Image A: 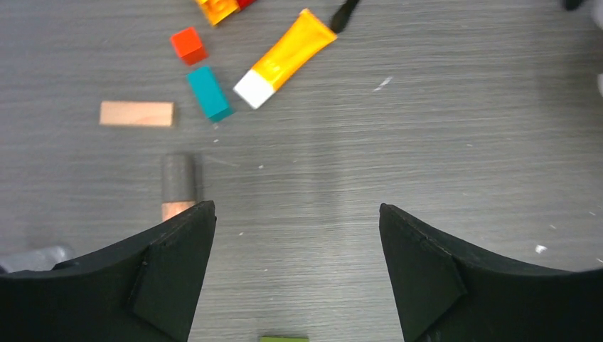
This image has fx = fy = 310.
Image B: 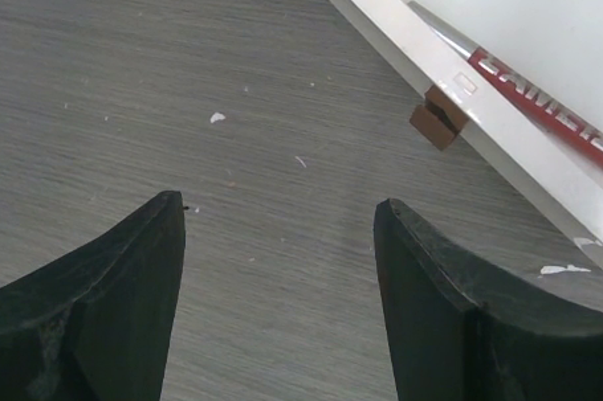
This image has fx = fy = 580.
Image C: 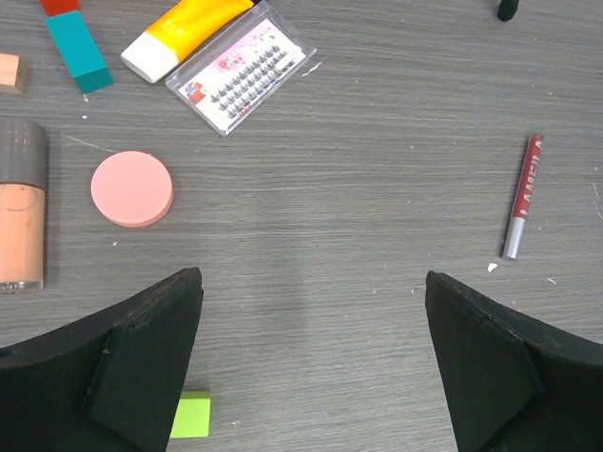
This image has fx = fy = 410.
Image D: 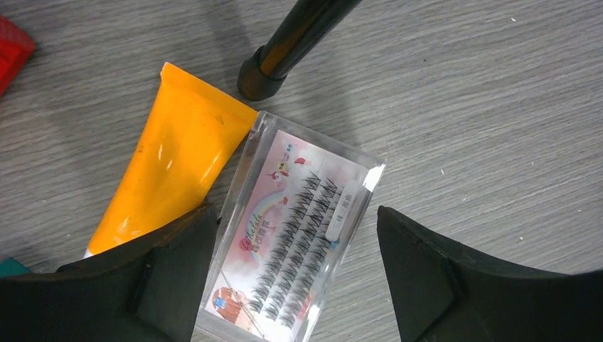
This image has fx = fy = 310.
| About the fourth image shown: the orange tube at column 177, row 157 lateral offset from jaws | Left: 5 cm. |
